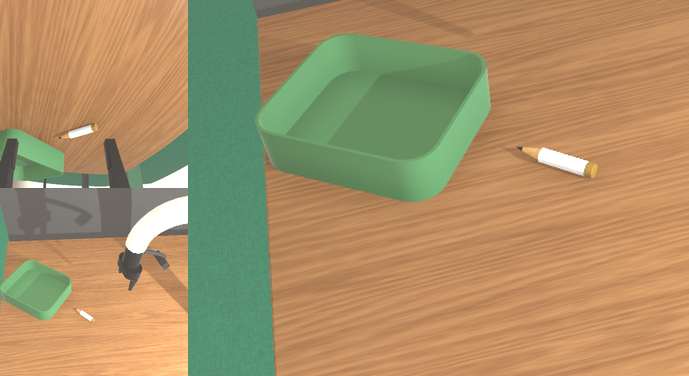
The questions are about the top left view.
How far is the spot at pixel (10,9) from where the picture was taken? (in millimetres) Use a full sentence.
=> The estimated depth of the spot at pixel (10,9) from the camera is 137 mm.
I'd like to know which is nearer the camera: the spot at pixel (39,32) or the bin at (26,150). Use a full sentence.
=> Between the spot at pixel (39,32) and the bin at (26,150), the lens is nearest to the spot at pixel (39,32).
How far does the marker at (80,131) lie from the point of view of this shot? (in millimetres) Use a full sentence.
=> Along the camera's viewing axis, the marker at (80,131) is 300 mm out.
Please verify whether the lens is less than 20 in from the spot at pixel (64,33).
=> Yep.
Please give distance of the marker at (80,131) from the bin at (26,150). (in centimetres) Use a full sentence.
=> Measured point to point, the marker at (80,131) and the bin at (26,150) are 12.1 cm apart.
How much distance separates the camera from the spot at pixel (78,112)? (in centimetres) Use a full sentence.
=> In camera coordinates, the spot at pixel (78,112) has a depth of 27.6 cm.
